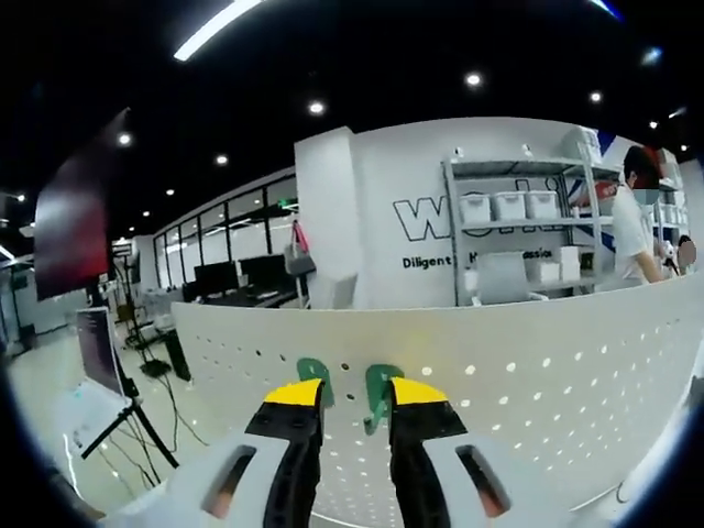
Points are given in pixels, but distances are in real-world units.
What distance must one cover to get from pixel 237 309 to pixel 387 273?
2494 millimetres

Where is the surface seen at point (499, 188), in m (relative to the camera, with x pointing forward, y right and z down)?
(2.053, 1.557, -0.906)

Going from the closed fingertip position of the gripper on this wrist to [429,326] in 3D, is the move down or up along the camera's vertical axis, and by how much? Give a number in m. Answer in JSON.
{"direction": "up", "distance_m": 0.026}

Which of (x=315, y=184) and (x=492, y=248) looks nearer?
(x=492, y=248)

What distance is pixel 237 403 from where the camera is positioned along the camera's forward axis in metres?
0.202

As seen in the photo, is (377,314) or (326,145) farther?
(326,145)

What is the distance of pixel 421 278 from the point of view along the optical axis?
2497 millimetres

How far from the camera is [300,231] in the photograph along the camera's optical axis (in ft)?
8.171

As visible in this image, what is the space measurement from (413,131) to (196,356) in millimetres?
2856

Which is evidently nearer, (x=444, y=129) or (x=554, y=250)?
(x=554, y=250)

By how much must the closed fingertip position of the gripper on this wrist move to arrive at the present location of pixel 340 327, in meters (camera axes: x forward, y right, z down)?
(0.010, -0.021, -0.022)

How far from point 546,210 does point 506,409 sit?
211.8cm

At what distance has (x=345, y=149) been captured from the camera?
2.320 m

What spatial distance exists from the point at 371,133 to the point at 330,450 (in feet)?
9.712

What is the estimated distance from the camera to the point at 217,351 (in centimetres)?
19.5

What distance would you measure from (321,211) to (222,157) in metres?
1.969

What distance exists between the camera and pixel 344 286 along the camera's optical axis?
187.6cm

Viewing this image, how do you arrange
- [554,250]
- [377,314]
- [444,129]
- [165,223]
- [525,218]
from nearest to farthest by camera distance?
[377,314], [525,218], [554,250], [444,129], [165,223]

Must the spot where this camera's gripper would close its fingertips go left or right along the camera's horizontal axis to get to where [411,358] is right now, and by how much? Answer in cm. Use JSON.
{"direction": "right", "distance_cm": 2.1}

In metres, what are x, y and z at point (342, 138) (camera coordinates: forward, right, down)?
(2.316, -0.151, -1.518)

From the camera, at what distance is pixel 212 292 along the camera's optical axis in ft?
7.654

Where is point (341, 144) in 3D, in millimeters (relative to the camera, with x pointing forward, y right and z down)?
(2329, -163, -1432)

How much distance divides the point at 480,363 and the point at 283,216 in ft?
12.097

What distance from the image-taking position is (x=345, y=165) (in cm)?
234.3

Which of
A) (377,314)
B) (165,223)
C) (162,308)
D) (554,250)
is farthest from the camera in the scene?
(165,223)

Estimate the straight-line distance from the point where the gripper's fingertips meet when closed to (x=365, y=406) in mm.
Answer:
40

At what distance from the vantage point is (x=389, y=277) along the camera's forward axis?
2.620 m
